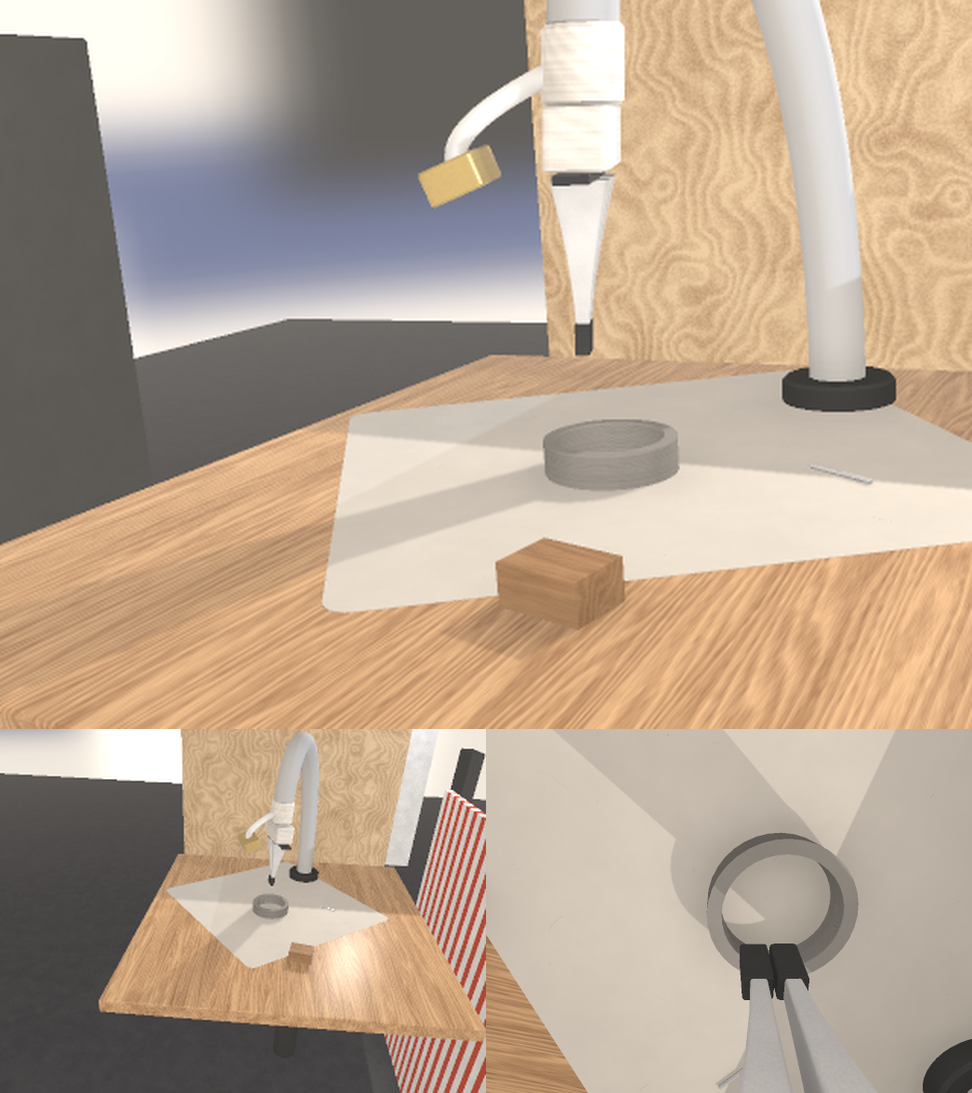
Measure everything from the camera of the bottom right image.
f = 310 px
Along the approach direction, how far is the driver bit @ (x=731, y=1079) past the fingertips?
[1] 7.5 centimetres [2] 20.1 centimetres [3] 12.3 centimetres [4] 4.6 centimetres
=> [1]
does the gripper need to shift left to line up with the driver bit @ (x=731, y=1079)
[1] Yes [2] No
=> [1]
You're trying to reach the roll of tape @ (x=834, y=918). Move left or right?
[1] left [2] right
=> [2]
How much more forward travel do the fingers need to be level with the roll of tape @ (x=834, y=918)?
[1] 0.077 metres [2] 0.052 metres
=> [1]
